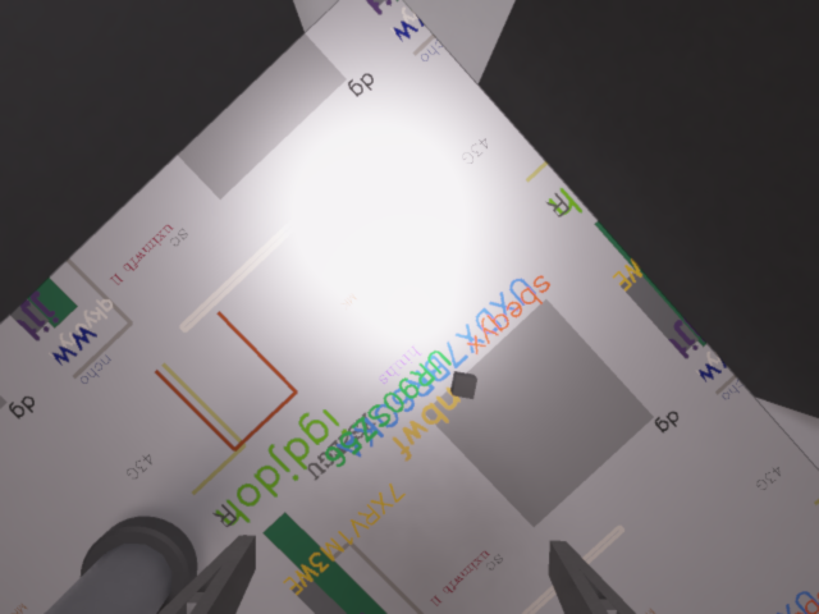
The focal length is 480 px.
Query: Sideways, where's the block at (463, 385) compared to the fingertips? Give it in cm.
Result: 4.9 centimeters right
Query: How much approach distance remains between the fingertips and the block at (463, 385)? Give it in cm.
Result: 27.6 centimeters
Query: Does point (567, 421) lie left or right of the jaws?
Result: right
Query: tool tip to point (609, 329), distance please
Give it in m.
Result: 0.349 meters
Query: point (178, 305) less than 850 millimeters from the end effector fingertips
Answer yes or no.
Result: yes
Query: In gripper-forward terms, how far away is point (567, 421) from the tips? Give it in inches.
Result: 11.6 inches
